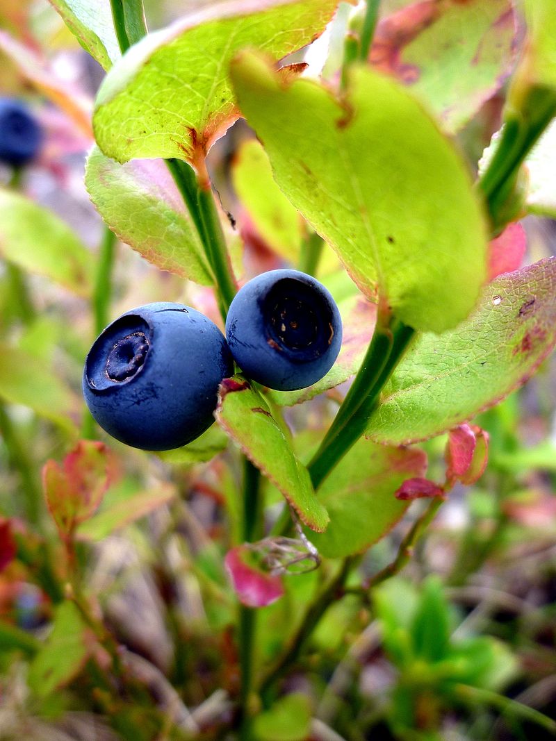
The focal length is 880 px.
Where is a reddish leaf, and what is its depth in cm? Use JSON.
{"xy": [77, 484], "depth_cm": 7.0}
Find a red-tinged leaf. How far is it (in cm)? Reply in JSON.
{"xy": [269, 446], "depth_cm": 4.8}
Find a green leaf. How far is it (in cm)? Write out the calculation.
Position in the image: (374, 188)
Endpoints: (247, 53), (475, 301)
Size in pixels = √((475 − 247)² + (301 − 53)²) = 337 px
Real size ≈ 1.7 cm
Depth = focal length × real size / size in pixels = 880 × 1.7 / 337 = 4.4 cm
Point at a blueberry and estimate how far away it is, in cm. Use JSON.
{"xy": [156, 375], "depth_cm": 5.0}
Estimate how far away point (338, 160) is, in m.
0.044
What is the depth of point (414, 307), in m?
0.047
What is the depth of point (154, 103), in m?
0.049
